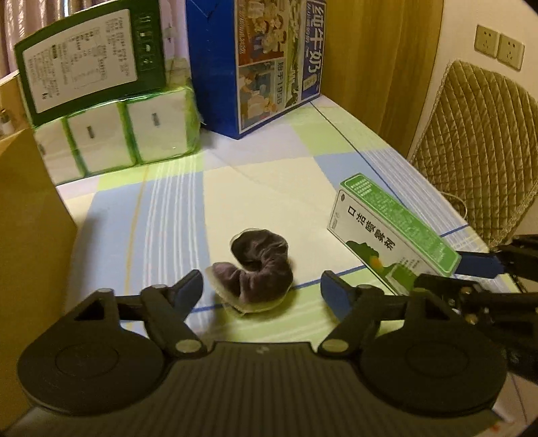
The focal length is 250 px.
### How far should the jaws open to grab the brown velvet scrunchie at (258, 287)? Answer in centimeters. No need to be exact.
6 cm

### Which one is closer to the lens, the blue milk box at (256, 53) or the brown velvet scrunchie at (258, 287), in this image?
The brown velvet scrunchie

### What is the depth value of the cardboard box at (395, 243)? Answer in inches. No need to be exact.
7 in

